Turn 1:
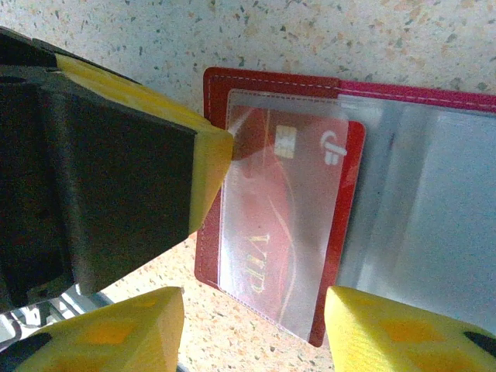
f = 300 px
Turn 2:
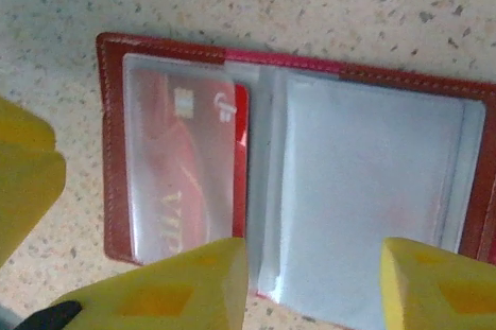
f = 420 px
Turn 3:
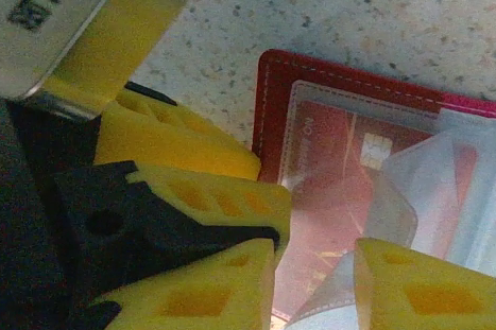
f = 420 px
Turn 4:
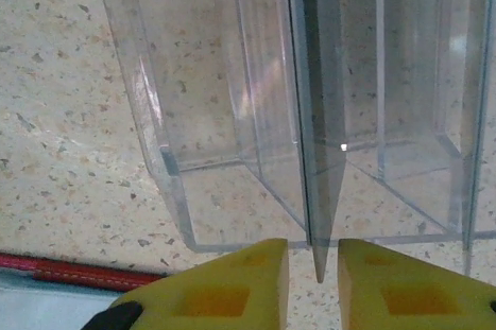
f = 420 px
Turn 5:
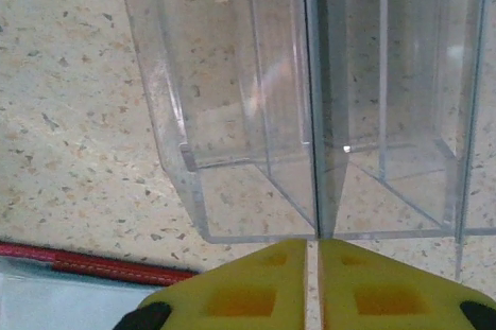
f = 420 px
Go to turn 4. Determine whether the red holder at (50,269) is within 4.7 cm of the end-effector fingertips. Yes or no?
No
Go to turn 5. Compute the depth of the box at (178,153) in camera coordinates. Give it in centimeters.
Around 15.3 cm
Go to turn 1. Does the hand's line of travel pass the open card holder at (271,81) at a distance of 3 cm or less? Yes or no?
No
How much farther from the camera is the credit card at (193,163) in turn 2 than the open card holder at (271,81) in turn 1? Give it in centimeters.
5.2 cm
